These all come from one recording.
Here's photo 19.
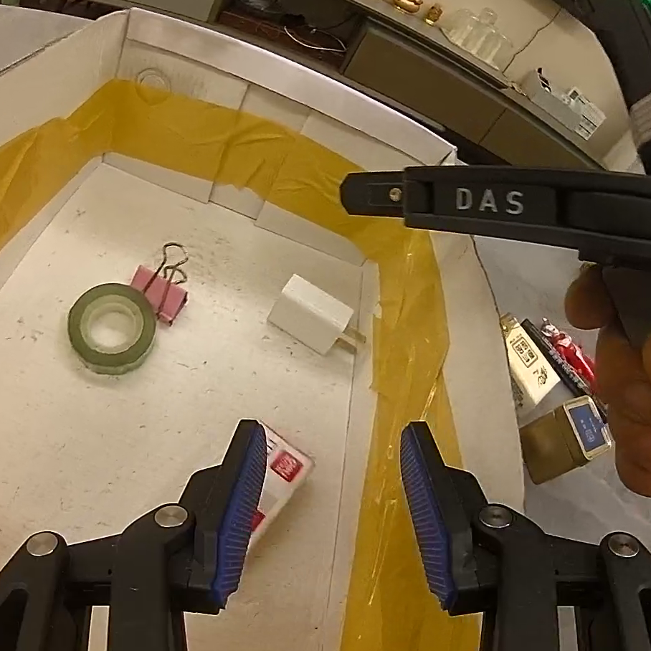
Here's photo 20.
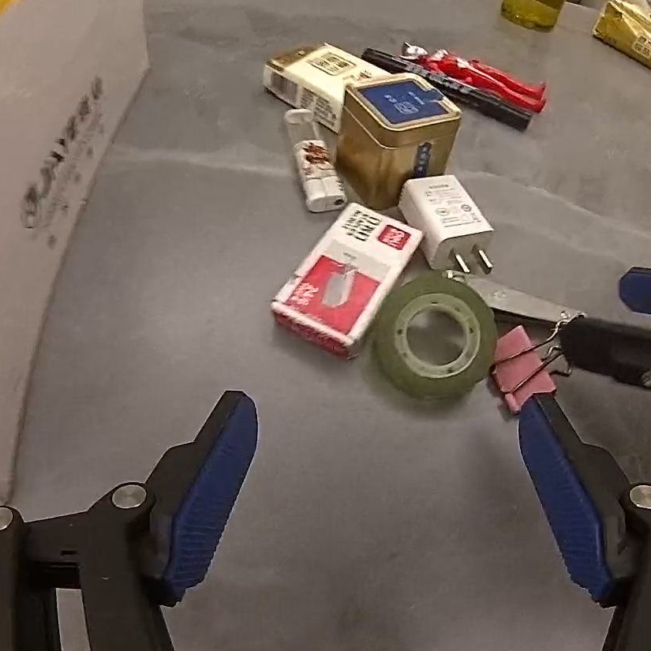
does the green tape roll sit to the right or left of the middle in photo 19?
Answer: left
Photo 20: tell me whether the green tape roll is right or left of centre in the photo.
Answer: right
